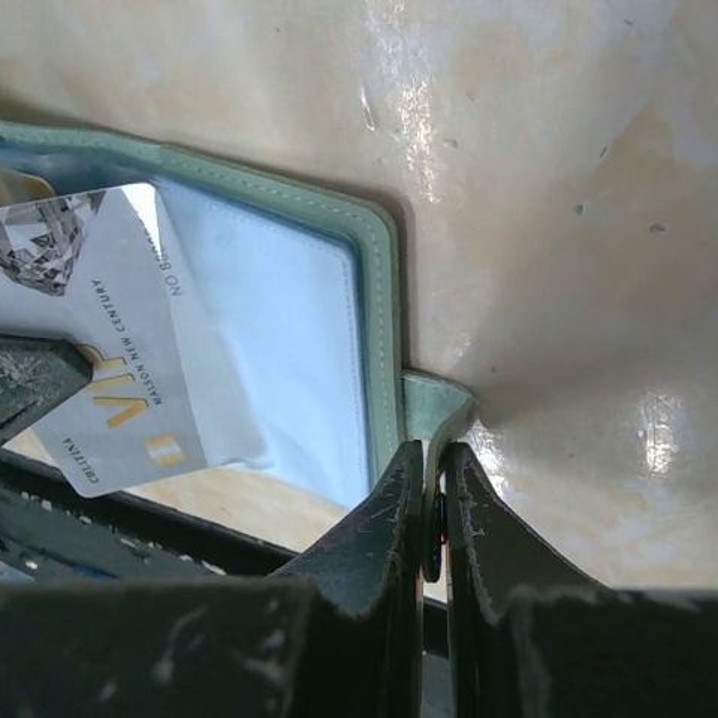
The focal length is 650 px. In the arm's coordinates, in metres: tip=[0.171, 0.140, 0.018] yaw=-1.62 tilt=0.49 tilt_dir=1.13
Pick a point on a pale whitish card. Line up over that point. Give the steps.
Pale whitish card: at (62, 268)
Where the gripper would land: (456, 428)
Offset right in the image: about -0.090 m
Offset up in the image: about 0.033 m
Image right, in the arm's axes = (cos(yaw), sin(yaw)) = (cos(-1.62), sin(-1.62)) = (-0.049, -0.999)
Image up, in the arm's axes = (-sin(yaw), cos(yaw)) = (0.999, -0.049)
Move = offset right * image right + offset up * image up = -0.090 * (-0.049, -0.999) + 0.033 * (0.999, -0.049) = (0.037, 0.088) m
New position = tip + move = (0.171, 0.140) + (0.037, 0.088) = (0.208, 0.228) m
Length of the move = sqrt(0.037^2 + 0.088^2) = 0.095 m
Already lined up (within 0.02 m)? 0.095 >= 0.02, so no
